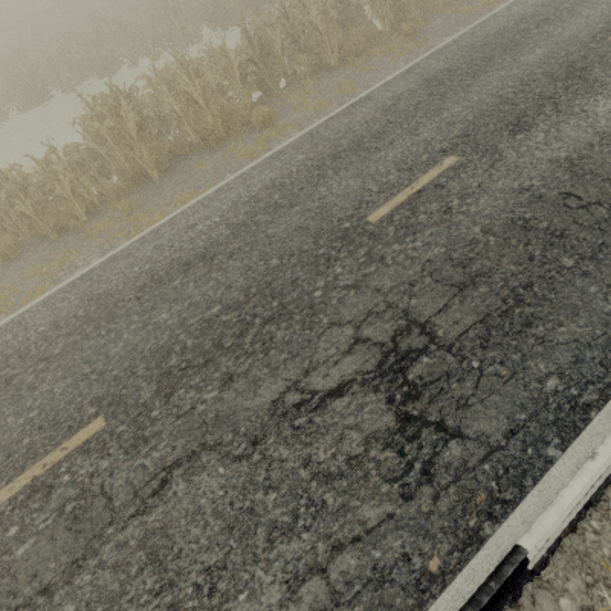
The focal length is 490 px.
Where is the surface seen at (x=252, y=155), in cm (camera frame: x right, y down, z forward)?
(-105, -304, 972)

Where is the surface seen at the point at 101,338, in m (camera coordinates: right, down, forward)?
(-2.72, 0.43, 6.57)

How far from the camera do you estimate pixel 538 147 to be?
666 centimetres

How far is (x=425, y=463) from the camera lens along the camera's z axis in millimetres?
4091

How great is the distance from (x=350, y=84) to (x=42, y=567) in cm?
1053

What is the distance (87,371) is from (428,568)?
14.9 feet

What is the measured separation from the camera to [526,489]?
3757mm

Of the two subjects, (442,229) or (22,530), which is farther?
(442,229)

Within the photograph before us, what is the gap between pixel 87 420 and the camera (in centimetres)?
552

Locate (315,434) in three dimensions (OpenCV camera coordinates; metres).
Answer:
(0.09, 1.18, 4.56)

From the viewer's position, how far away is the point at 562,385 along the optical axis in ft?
13.9

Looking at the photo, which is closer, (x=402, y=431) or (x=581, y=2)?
(x=402, y=431)

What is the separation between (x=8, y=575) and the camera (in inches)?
176

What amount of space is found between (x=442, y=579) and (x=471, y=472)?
2.70 ft

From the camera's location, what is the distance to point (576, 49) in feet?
27.5

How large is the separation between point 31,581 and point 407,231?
17.4 ft

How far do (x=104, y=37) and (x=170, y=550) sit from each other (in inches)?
854

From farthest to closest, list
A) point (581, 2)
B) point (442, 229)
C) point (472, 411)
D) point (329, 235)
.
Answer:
point (581, 2)
point (329, 235)
point (442, 229)
point (472, 411)

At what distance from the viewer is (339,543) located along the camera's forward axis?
386cm

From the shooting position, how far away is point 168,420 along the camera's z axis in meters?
5.17

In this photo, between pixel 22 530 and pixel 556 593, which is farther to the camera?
pixel 22 530

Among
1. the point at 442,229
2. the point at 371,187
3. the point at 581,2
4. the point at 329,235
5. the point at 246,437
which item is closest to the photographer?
the point at 246,437

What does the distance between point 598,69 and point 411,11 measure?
6.85 meters
